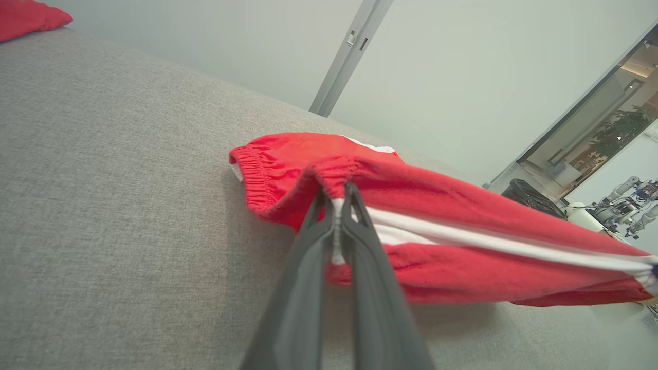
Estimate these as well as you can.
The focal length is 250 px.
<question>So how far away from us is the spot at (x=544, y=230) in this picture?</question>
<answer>I'd say 0.129 metres.</answer>
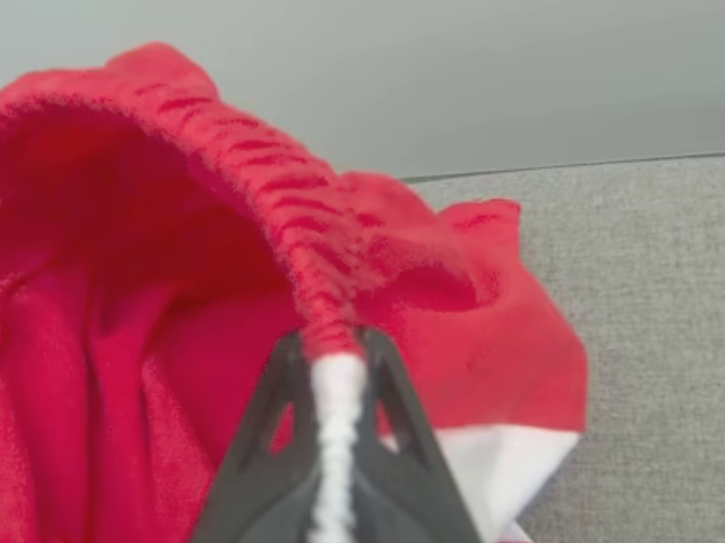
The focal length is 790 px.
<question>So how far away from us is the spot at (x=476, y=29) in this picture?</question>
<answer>I'd say 0.497 metres.</answer>
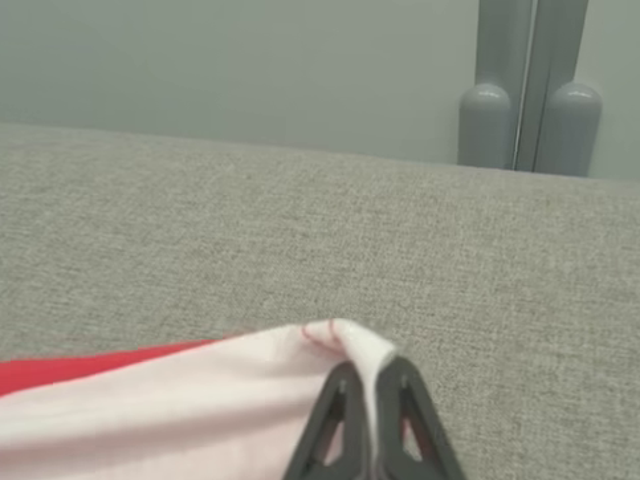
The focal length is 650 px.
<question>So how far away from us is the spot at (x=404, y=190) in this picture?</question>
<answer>I'd say 0.234 metres.</answer>
